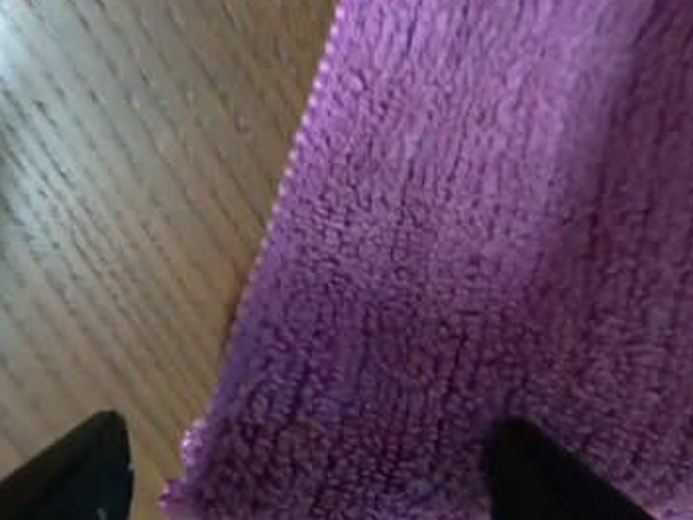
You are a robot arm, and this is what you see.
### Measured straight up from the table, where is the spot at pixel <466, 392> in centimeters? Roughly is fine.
2 cm

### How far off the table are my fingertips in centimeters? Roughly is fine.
3 cm

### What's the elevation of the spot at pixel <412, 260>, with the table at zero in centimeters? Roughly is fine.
2 cm

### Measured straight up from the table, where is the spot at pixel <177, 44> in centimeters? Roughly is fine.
0 cm

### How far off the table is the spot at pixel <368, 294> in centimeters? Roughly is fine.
2 cm

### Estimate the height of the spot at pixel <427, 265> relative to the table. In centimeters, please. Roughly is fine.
2 cm

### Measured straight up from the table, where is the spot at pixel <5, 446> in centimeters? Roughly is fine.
0 cm

